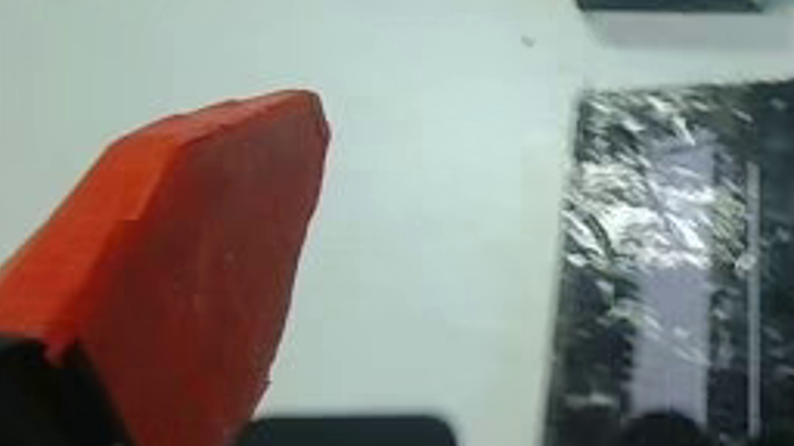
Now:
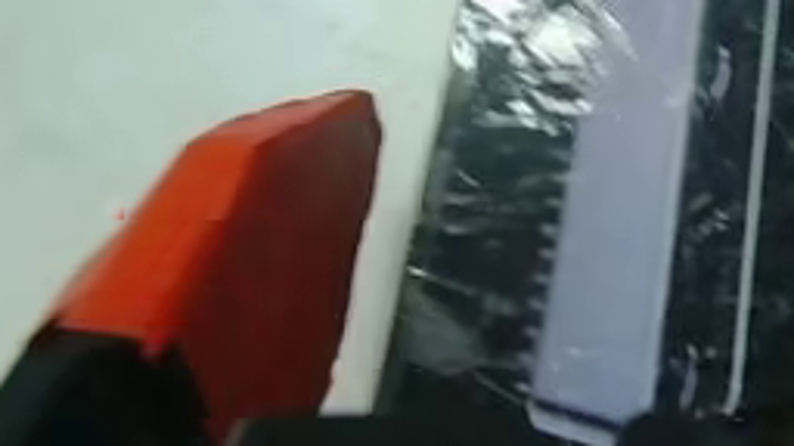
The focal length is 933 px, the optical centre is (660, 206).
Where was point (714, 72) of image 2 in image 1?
[719, 350]
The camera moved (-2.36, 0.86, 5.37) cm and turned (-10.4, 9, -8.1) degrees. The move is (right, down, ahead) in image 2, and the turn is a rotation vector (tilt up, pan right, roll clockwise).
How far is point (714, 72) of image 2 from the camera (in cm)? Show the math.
Same point in image 1: (719, 350)
Lens distortion: small
With the camera's turn undone = (719, 350) rotated by (10.4, -9, 8.1) degrees = (564, 176)
Parallax in x = 564 - 714 = -150 px
Pixels from centre = 564 - 660 = -96 px
Depth = (focal length * move right - pixels from centre * move ahead) / parallax = (933 * (-2.36) - (-96) * 5.37) / (-150) = (-2201.88 - (-515.52)) / (-150) = -1686.36 / (-150) = 11.2 cm
